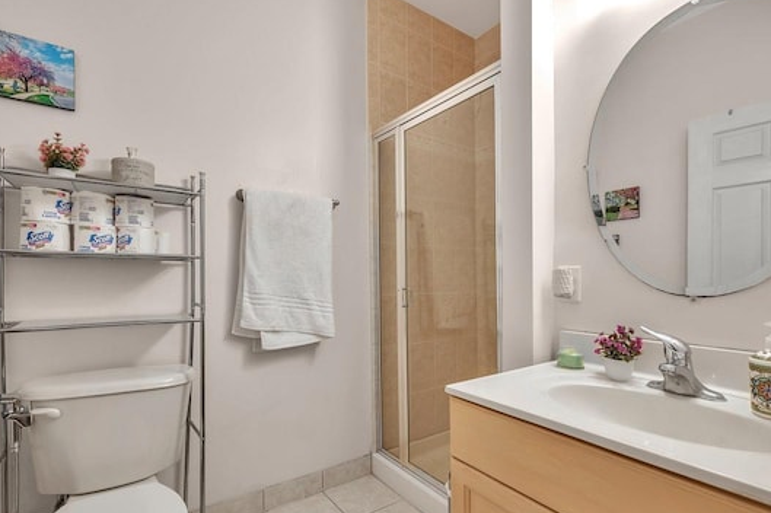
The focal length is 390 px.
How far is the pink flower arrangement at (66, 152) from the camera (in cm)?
118.2
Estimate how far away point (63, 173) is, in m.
1.17
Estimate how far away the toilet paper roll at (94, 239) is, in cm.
121.1
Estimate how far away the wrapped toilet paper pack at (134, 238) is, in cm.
128.5
